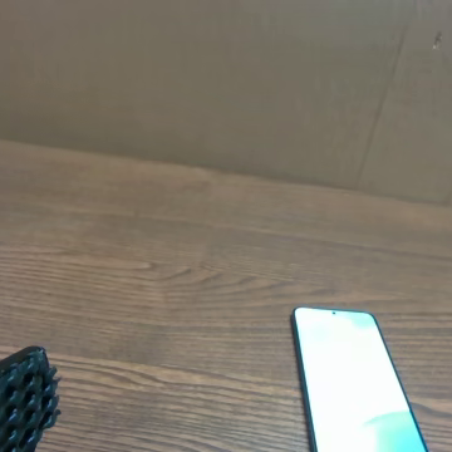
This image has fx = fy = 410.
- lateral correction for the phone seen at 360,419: Right
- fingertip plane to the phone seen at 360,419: 12 cm
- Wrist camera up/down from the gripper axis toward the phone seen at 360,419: Down
